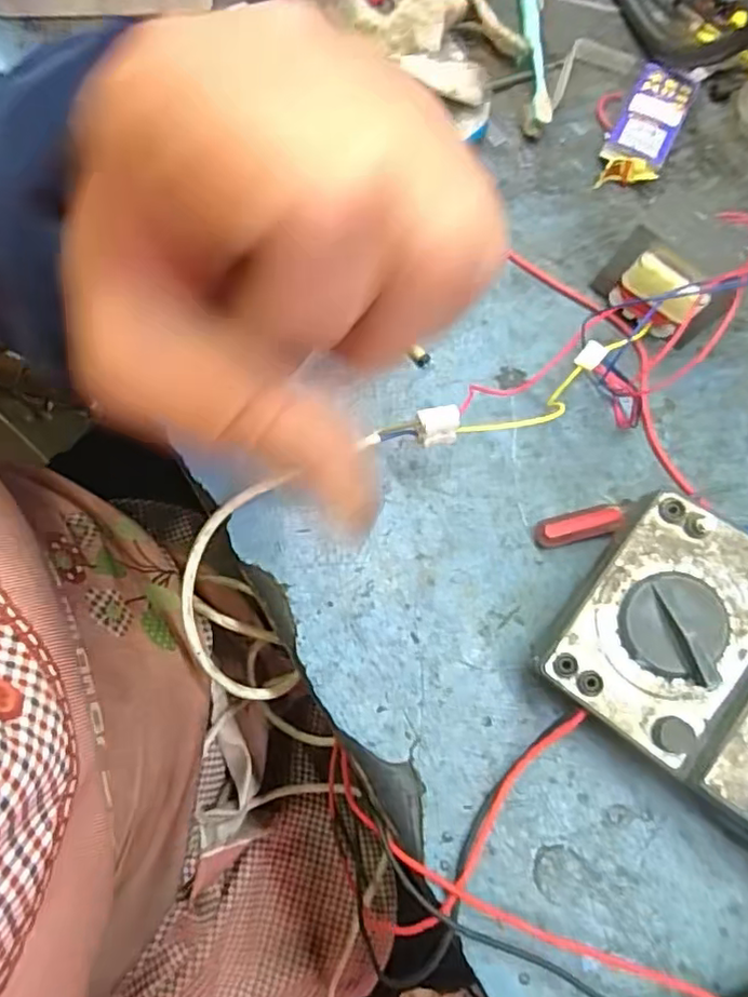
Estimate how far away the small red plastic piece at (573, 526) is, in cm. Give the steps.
Edge pixels: (533, 537), (626, 516)
True size: about 5.1 cm
Size in the image = sqrt((626 - 533)^2 + (537 - 516)^2) = 95 px
Focal length: about 650 px
Distance = focal length * true size / size in the image = 650 * 5.1 / 95 = 34.9 cm
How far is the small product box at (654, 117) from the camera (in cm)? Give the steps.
Edge pixels: (657, 65), (597, 186)
True size: about 8.8 cm
Size in the image = sqrt((657 - 597)^2 + (186 - 65)^2) = 135 px
Distance = focal length * true size / size in the image = 650 * 8.8 / 135 = 42.4 cm
